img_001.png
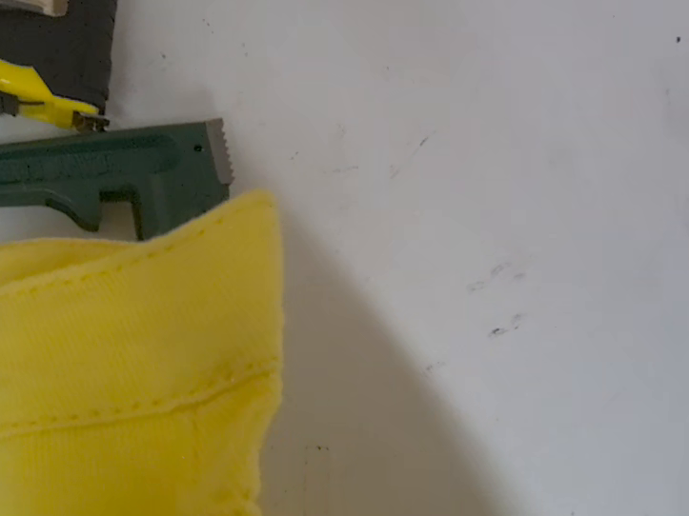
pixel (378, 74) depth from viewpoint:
33.3 centimeters
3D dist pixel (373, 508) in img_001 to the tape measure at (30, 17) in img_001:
24.1 centimeters
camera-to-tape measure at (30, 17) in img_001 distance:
22.7 centimeters
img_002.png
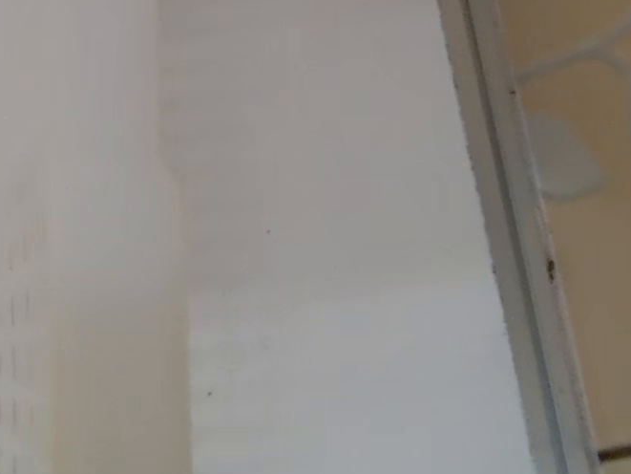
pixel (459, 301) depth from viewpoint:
25.2 centimeters
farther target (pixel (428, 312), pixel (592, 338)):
pixel (592, 338)
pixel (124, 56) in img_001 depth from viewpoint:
27.4 centimeters
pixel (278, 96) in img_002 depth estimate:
23.6 centimeters
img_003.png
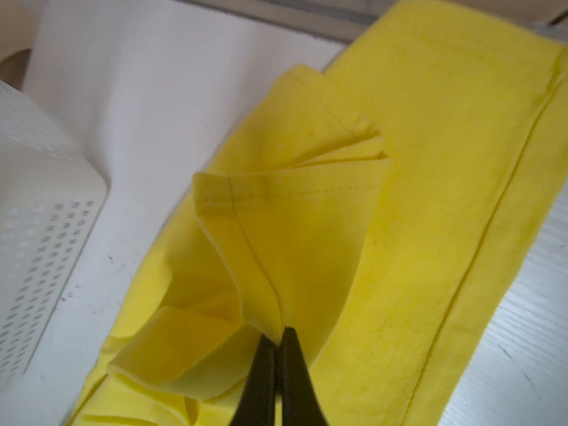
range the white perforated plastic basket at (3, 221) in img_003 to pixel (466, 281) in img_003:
29.1 centimeters
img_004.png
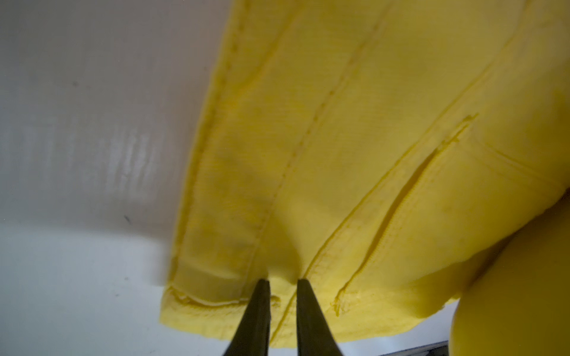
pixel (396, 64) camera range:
6.9 centimeters
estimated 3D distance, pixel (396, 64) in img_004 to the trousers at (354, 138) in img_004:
2.7 centimeters
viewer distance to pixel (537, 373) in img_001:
35.0 centimeters
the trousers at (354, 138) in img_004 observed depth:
8.0 centimeters
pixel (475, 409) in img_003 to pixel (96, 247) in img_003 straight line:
31.8 centimeters
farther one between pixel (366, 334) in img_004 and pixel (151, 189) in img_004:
pixel (366, 334) in img_004
